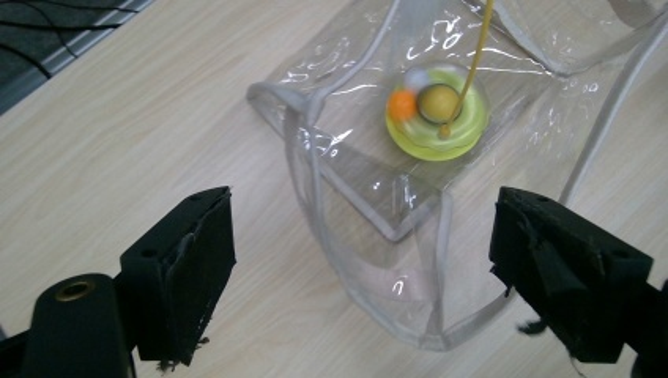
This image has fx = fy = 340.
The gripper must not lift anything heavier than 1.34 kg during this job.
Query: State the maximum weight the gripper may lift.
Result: 1.34 kg
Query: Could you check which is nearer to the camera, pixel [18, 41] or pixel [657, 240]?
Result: Pixel [657, 240].
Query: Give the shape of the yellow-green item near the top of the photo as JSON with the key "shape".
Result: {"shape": "round"}
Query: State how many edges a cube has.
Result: A cube has 12 edges.
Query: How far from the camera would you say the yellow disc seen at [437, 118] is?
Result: About 29.3 cm.
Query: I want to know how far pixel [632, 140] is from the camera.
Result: About 34.0 cm.
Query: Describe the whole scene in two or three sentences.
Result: A clear plastic bag with pale grey edging lies open on a light wood-grain surface, with a round yellow-green item and a thin yellow strand or stick at its upper part. Two black gripper fingers reach in from the lower left and lower right. Some dark cables are visible in the top left corner.
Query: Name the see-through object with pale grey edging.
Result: A clear plastic bag
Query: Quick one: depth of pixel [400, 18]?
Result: About 36.0 cm.
